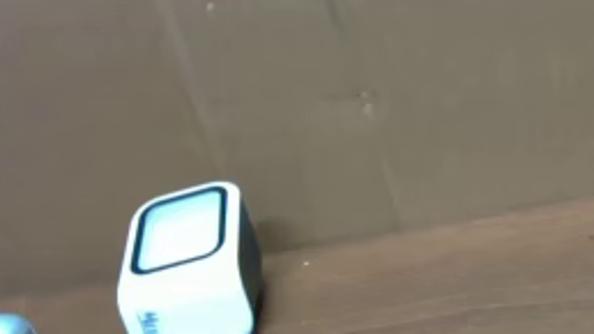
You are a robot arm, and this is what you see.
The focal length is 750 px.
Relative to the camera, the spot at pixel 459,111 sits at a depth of 599 mm.
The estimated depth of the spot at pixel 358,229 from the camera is 669 mm.
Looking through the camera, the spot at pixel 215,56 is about 652 mm away.
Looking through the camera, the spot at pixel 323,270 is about 628 mm away.
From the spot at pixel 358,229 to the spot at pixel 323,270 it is 60 mm.
